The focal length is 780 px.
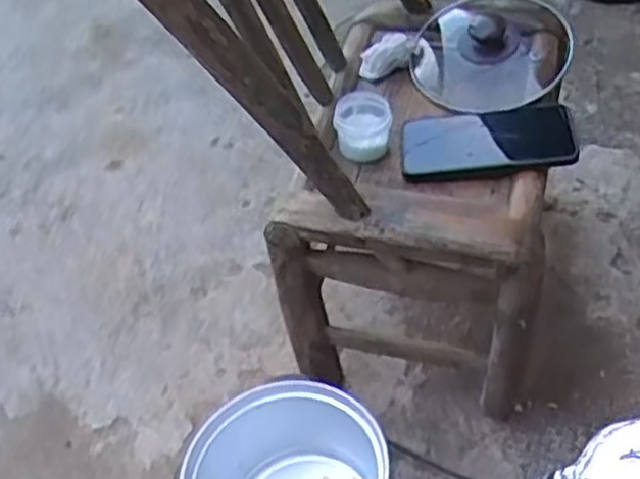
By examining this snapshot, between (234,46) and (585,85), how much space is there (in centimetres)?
88.4

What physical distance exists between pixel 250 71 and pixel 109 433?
0.53 meters

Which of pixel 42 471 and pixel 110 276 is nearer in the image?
pixel 42 471

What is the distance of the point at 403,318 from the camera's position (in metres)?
0.99

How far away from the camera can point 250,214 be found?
116.7cm

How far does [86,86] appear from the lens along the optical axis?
55.41 inches

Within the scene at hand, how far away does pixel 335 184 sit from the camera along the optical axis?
67.1cm

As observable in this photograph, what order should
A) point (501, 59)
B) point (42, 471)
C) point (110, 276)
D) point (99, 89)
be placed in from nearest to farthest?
point (501, 59) → point (42, 471) → point (110, 276) → point (99, 89)

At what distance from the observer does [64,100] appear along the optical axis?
1395 millimetres

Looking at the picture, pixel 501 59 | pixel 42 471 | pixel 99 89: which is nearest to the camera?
pixel 501 59

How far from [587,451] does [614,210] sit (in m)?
0.76

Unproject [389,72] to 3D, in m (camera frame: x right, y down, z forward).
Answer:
(0.077, -0.185, 0.865)

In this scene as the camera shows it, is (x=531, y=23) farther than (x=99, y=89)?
No

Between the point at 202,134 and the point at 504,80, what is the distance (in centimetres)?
56.5

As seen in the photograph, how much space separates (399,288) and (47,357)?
0.52 m

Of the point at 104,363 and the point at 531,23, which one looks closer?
the point at 531,23

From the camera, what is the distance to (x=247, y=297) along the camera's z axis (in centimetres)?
105.2

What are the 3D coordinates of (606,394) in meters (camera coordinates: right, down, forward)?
(0.328, 0.178, 0.883)

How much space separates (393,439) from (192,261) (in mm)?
406

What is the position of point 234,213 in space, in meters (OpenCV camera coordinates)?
(-0.127, -0.039, 1.174)

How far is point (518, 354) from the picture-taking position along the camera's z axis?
0.74 m

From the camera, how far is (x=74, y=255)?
1.14 m

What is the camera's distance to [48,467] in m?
0.92
